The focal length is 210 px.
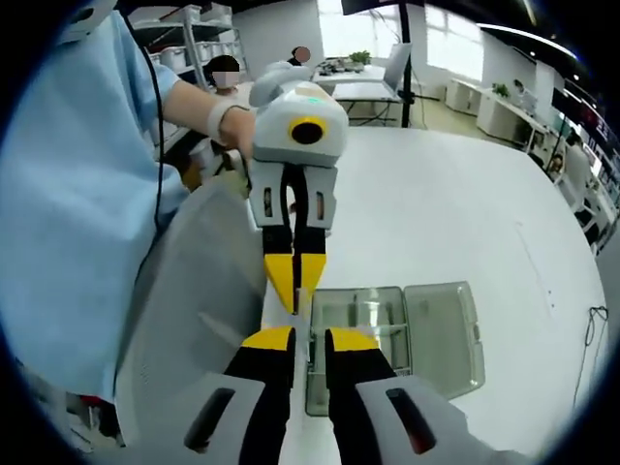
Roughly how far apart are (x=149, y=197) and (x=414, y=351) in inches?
14.52

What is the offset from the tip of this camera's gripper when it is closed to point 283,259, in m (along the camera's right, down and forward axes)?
(-0.024, -0.046, 0.025)

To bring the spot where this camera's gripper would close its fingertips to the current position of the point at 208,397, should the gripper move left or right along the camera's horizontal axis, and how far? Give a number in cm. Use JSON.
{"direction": "left", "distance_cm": 3.7}

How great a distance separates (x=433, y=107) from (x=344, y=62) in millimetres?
2112

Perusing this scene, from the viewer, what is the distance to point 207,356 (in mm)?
228

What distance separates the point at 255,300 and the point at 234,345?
8.3cm

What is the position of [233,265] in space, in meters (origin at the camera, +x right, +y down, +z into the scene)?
(-0.121, 0.046, 0.307)

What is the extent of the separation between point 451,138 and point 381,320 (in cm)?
72.9

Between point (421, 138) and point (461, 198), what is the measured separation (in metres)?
0.318

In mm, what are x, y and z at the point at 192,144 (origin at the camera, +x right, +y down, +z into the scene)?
(-1205, -940, 1683)

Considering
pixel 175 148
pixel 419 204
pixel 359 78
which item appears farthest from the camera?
pixel 359 78

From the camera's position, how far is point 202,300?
255 millimetres

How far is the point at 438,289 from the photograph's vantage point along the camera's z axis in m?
0.240

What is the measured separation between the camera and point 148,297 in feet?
0.587

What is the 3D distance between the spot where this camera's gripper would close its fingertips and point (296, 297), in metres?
0.033

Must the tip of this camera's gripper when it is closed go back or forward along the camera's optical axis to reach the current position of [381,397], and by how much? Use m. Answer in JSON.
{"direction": "back", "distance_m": 0.079}

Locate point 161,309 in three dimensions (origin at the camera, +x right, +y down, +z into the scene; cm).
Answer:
(-18.3, 8.9, 19.1)

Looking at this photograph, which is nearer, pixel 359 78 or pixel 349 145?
pixel 349 145

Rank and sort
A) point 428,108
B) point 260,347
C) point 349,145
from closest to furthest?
point 260,347 < point 349,145 < point 428,108

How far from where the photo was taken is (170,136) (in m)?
1.269

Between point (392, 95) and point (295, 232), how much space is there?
758 mm

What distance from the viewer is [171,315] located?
0.204 meters

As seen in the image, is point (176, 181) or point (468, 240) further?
point (468, 240)

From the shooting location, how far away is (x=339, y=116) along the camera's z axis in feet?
0.412

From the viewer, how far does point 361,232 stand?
35.6cm

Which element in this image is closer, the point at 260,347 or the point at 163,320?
the point at 260,347

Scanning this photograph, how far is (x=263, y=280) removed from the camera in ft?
1.102
